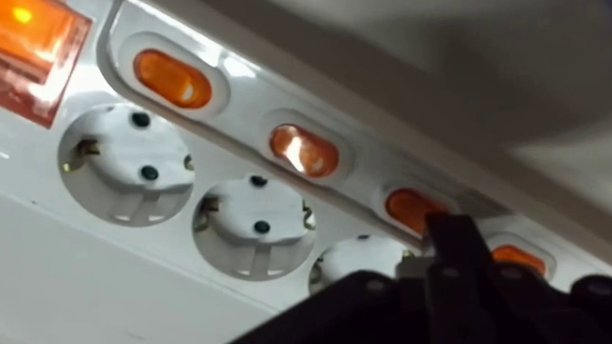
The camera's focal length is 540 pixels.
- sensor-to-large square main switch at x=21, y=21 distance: 5.9 inches
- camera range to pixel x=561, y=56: 7.2 inches
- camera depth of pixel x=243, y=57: 6.0 inches
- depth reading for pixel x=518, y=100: 7.5 inches
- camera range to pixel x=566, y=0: 6.9 inches
